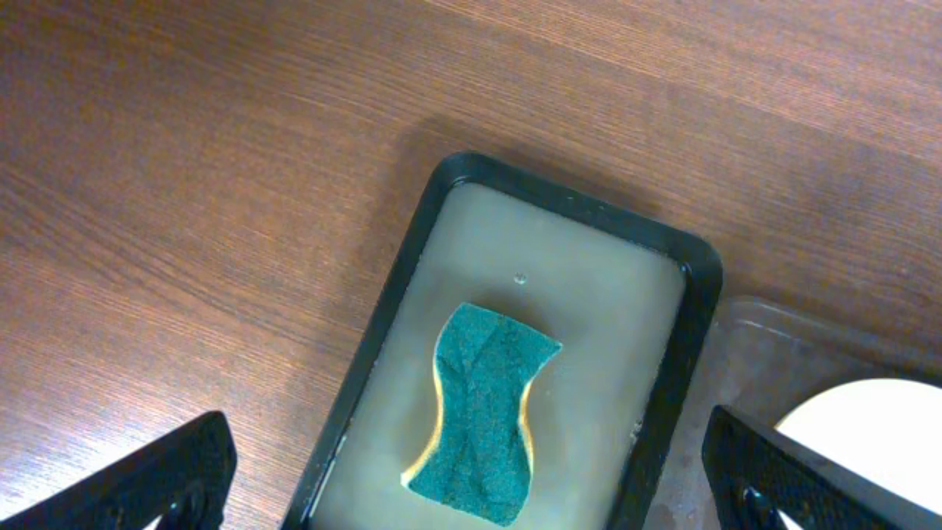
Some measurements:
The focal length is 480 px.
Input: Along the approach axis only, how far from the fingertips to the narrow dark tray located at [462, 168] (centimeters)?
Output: 24 cm
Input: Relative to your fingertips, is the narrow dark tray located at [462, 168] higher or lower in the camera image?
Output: higher
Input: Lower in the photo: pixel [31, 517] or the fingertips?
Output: pixel [31, 517]
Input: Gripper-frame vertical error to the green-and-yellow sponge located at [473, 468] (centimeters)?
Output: down by 15 cm
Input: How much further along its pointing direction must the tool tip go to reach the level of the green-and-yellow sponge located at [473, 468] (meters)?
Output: 0.12 m
